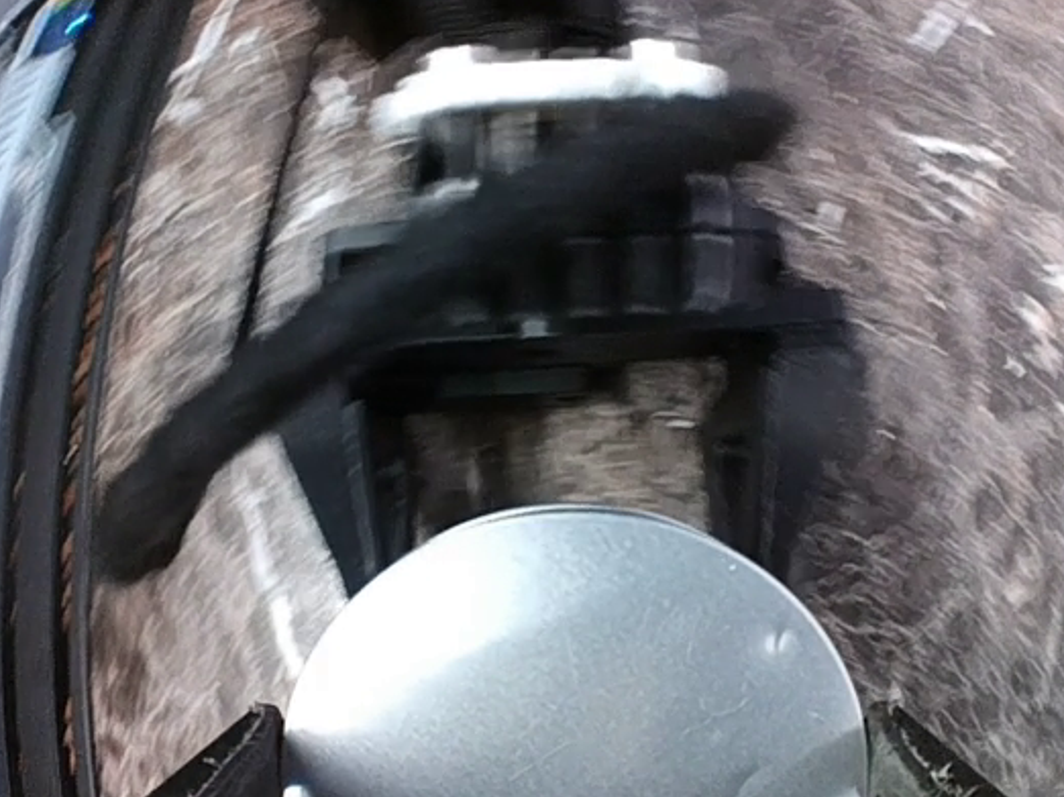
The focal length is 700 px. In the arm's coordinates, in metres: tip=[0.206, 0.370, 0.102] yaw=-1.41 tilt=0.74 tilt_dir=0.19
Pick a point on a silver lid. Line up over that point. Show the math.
Silver lid: pixel (573, 694)
Going straight down, the gripper lands at: (572, 753)
Error right in the image ≈ 0.001 m
Error up in the image ≈ 0.010 m
Image right, in the arm's axes = (cos(yaw), sin(yaw)) = (cos(-1.41), sin(-1.41)) = (0.160, -0.987)
Image up, in the arm's axes = (-sin(yaw), cos(yaw)) = (0.987, 0.160)
Move = error right × image right + error up × image up = 0.001 × (0.160, -0.987) + 0.010 × (0.987, 0.160) = (0.010, 0.001) m
New position = tip + move = (0.206, 0.370) + (0.010, 0.001) = (0.216, 0.371) m
Distance to move = √(0.010² + 0.001²) = 0.010 m
Lined up before moving (within 0.02 m)? 0.010 < 0.02, so yes
